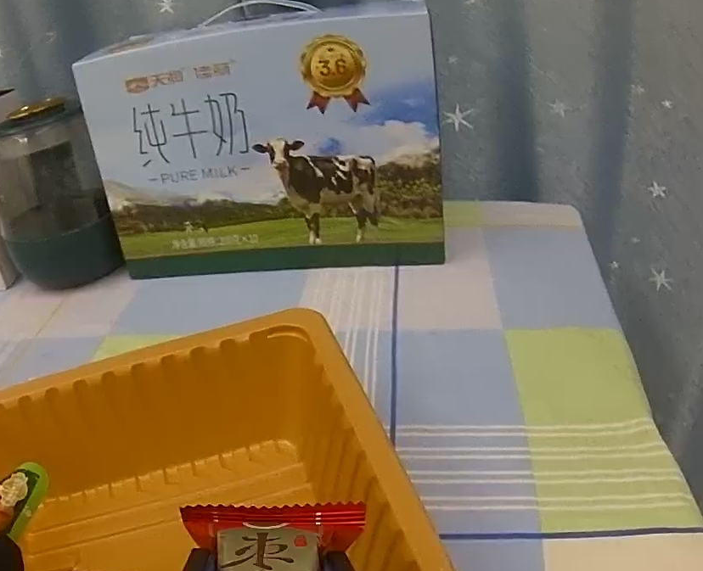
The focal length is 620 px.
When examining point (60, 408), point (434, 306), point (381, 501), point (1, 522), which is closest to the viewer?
point (1, 522)

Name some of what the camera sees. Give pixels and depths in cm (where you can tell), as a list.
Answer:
- dark green glass jar [53, 193]
- orange plastic tray [355, 405]: 27.6 cm
- milk carton box [270, 142]: 47.9 cm

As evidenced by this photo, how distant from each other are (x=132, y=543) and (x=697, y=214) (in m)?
0.669

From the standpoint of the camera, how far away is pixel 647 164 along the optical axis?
0.652 meters

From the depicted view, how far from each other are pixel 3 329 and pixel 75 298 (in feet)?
0.233

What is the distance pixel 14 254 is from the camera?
53.2 cm

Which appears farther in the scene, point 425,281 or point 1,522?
point 425,281

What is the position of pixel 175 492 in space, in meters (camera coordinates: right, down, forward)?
(-0.094, 0.110, 0.320)

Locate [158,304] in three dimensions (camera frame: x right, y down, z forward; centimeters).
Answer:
(-15.6, 1.3, 50.3)

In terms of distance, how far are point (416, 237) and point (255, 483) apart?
0.254 metres

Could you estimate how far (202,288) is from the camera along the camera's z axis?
518 millimetres

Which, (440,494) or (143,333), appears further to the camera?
(143,333)

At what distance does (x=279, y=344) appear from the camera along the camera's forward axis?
0.334 meters

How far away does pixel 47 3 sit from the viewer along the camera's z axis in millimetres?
653

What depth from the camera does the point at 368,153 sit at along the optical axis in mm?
477

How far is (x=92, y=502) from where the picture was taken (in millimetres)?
317

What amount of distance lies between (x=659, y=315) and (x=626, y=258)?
8.9 centimetres

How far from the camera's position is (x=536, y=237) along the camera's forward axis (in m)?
0.556
